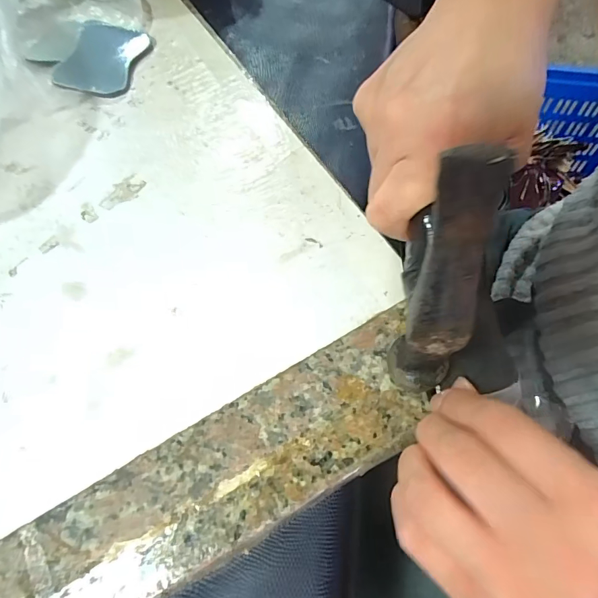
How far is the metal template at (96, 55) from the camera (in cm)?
32.2
